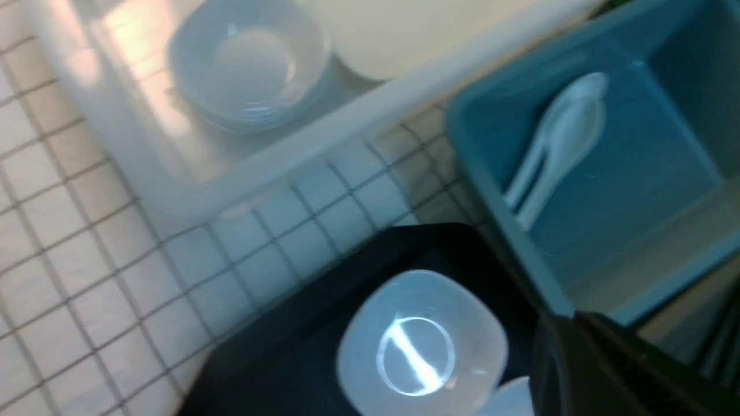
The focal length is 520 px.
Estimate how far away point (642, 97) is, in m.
0.55
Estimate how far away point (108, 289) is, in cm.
42.4
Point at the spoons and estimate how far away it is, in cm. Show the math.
Pixel: (554, 144)
Endpoints: (536, 130), (579, 162)
Size in pixels = √((579 - 536)² + (162 - 130)²) = 54 px
Physical size ≈ 5.0 cm
Distance = focal length · physical size / size in pixels = 520 · 5.0 / 54 = 48.1 cm
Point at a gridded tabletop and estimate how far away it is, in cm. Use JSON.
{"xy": [86, 260], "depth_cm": 42.8}
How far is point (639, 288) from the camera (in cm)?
41.1
